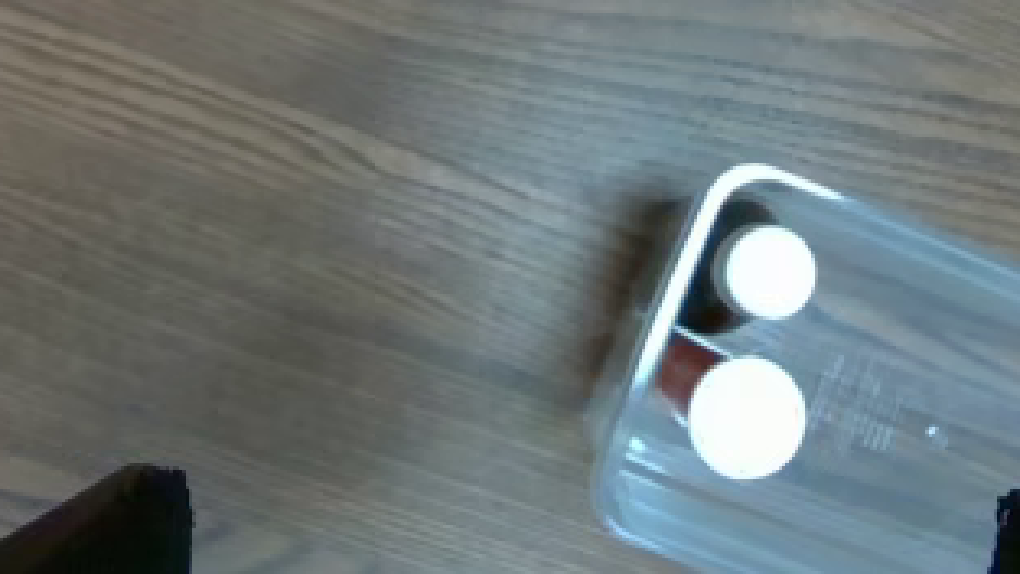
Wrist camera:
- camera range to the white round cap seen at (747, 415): 0.30 m
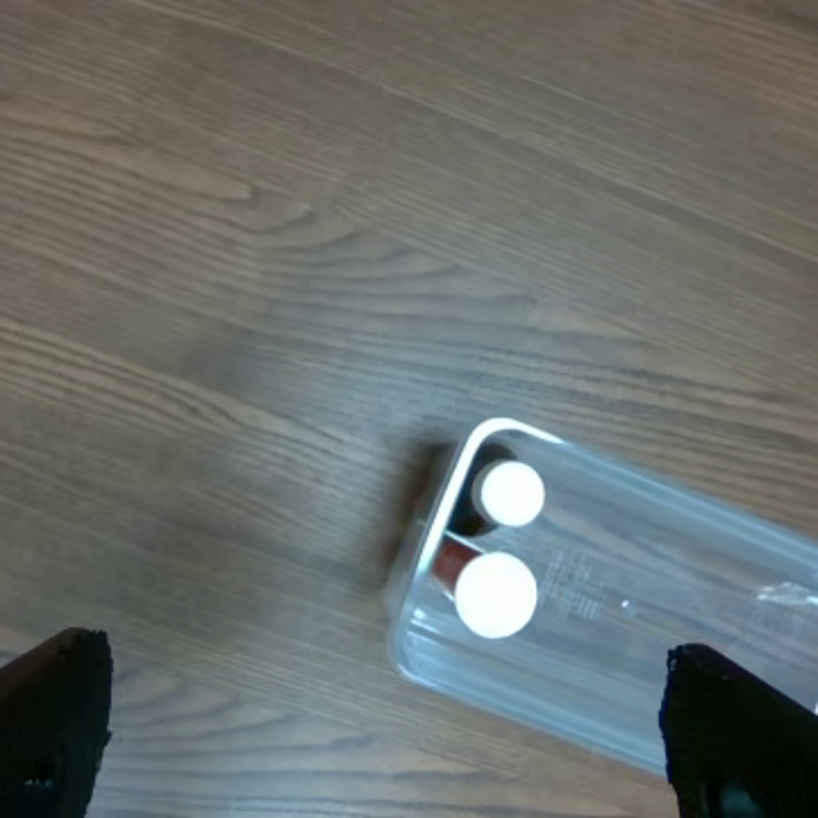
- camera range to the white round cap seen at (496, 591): 0.30 m
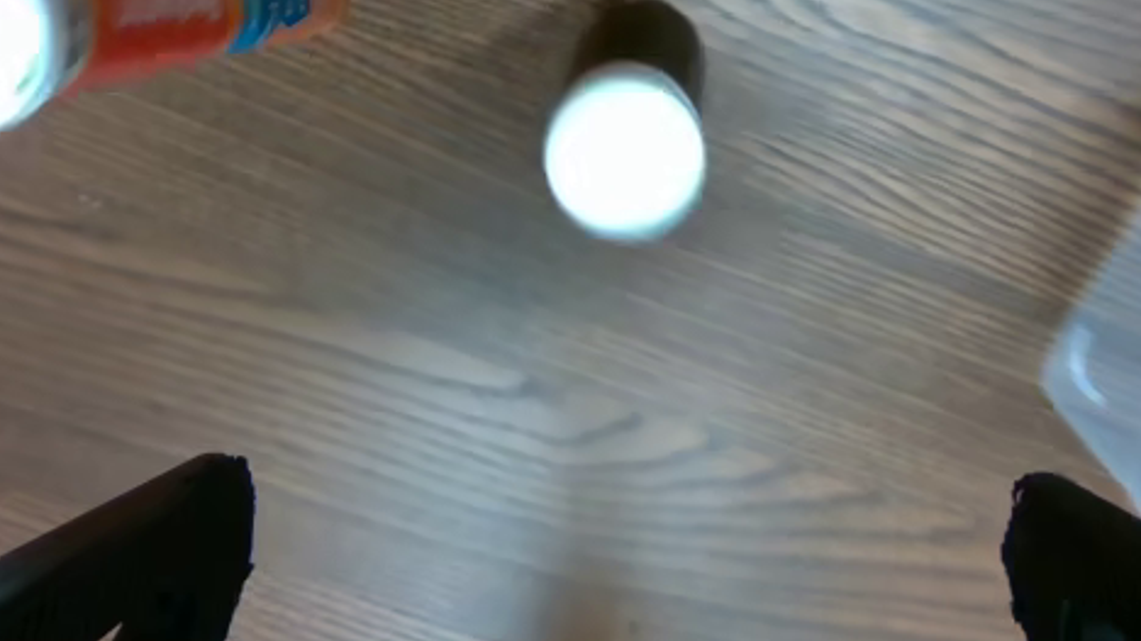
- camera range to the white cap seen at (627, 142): 0.14 m
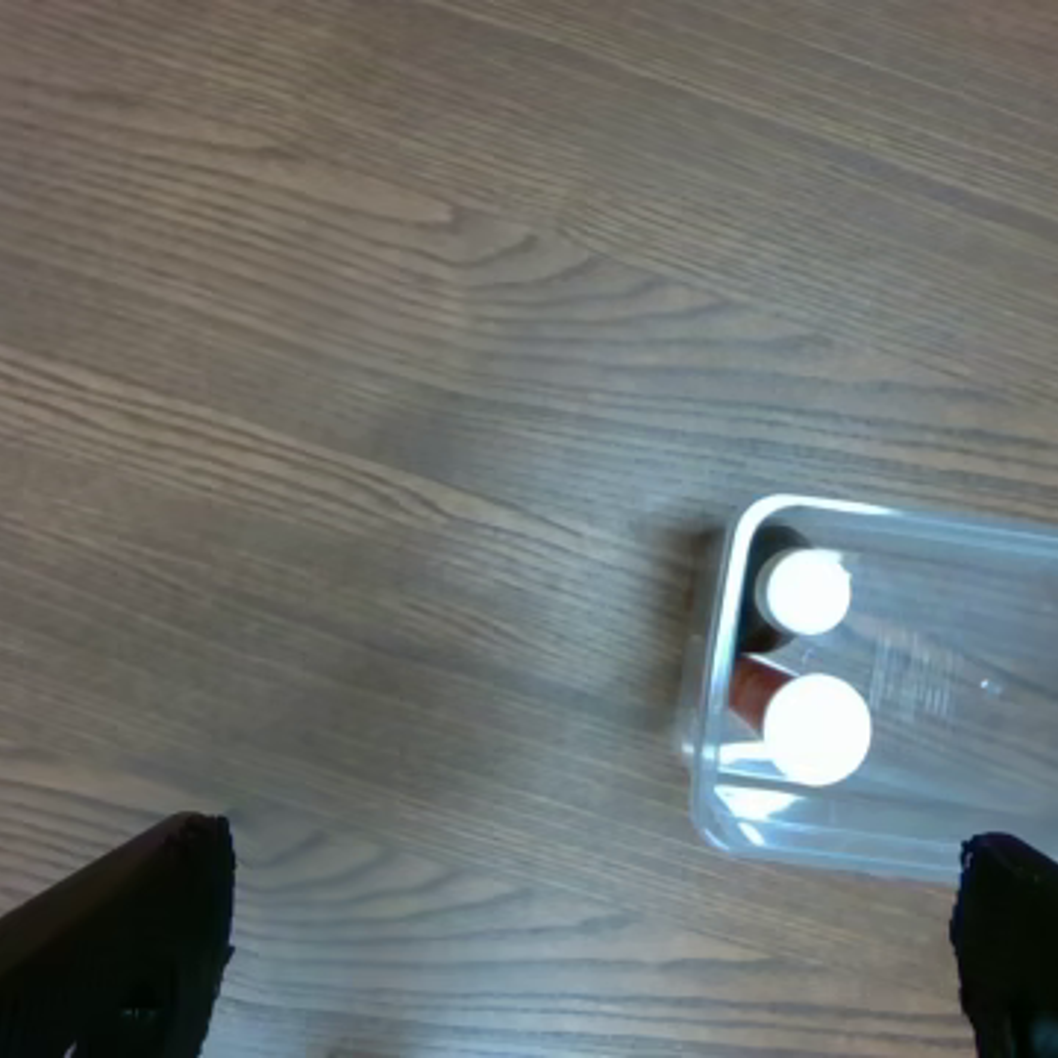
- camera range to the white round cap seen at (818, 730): 0.30 m
